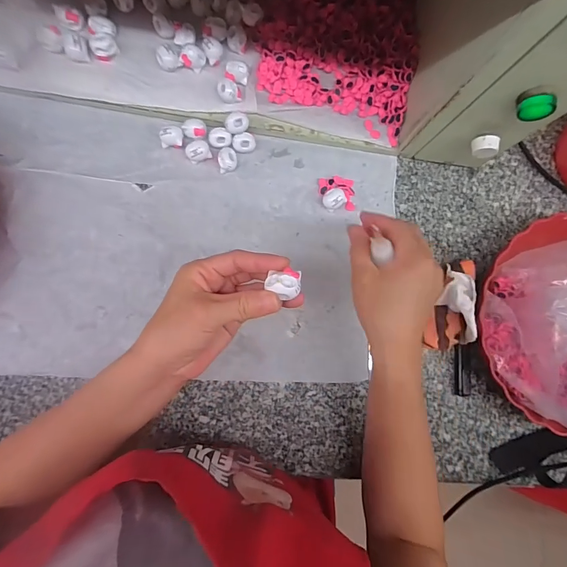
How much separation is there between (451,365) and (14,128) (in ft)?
1.822

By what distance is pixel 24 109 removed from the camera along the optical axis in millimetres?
381

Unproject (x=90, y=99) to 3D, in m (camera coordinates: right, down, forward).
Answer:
(-0.211, -0.201, 0.387)

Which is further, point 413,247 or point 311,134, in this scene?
point 311,134

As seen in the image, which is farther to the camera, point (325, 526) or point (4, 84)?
point (4, 84)

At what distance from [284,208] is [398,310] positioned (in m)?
0.192

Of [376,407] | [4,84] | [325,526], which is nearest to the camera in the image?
[325,526]

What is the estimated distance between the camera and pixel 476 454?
1.375 feet

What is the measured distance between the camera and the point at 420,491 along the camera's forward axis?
1.049ft

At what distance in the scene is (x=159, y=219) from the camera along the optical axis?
0.393m

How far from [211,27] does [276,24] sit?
2.78 inches

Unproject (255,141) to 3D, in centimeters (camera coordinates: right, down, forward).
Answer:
(-3.2, -16.1, 40.3)

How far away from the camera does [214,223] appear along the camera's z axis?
39.6 centimetres

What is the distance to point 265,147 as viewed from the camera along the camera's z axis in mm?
412

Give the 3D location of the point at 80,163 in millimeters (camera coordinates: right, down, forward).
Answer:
(-223, -132, 390)

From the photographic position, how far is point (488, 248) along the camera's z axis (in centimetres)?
44.1

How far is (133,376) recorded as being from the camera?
25.4cm

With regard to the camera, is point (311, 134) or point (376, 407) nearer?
point (376, 407)

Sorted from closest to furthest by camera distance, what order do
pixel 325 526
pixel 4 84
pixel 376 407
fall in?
pixel 325 526 → pixel 376 407 → pixel 4 84

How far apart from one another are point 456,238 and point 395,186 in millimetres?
99

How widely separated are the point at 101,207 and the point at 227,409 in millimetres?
260

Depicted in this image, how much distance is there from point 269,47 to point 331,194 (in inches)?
6.97

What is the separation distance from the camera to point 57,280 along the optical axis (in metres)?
0.376
